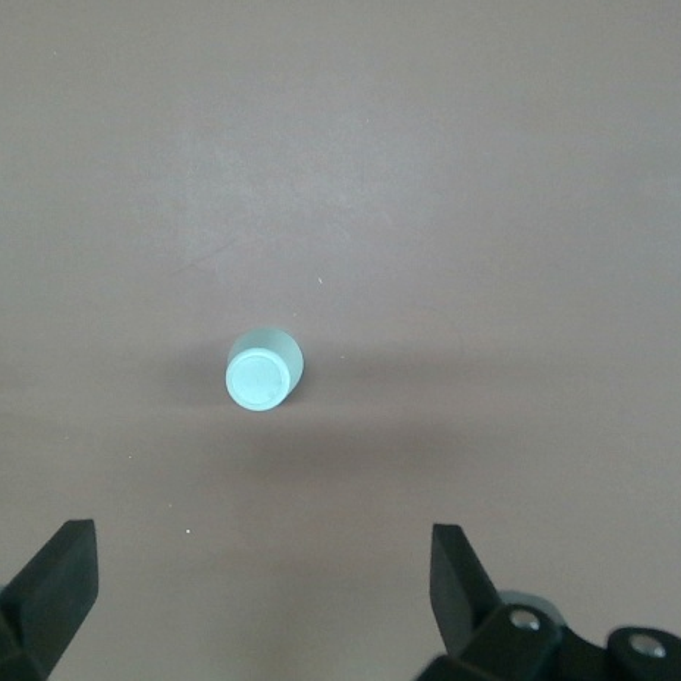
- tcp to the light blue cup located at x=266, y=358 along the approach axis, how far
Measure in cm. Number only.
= 32.8
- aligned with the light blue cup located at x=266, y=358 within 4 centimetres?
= Yes
